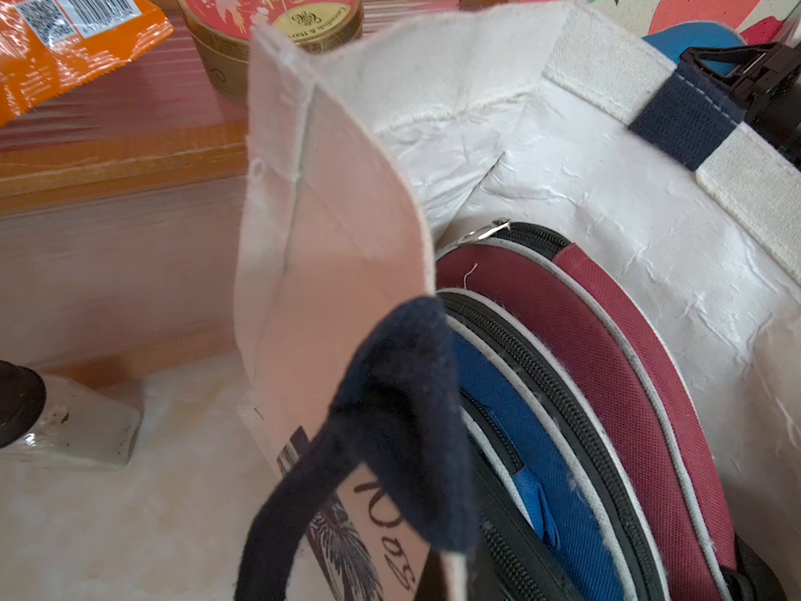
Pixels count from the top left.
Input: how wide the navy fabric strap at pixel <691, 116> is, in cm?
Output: 3.1 centimetres
